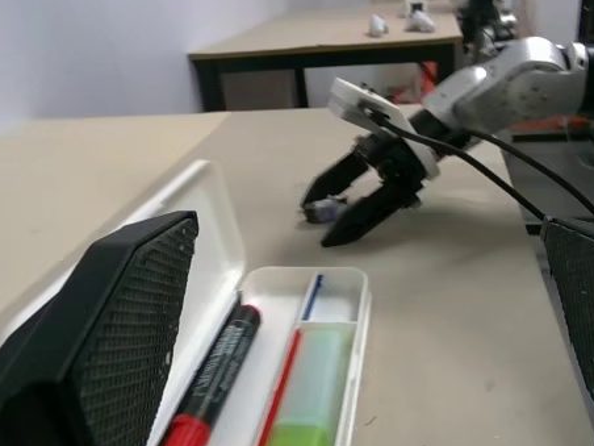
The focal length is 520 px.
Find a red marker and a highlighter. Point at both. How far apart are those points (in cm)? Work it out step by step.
Red marker: pixel (205, 403), depth ~ 26.1 cm
Highlighter: pixel (297, 433), depth ~ 25.0 cm
Offset in the image plane ~ 4.8 cm
Depth offset = 26.1 - 25.0 = 1.1 cm
Distance = sqrt(offset in the image plane**2 + depth offset**2) = sqrt(4.8**2 + 1.1**2) = 4.9 cm
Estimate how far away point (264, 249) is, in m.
0.43
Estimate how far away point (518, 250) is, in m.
0.39
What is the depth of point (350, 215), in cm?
41.7
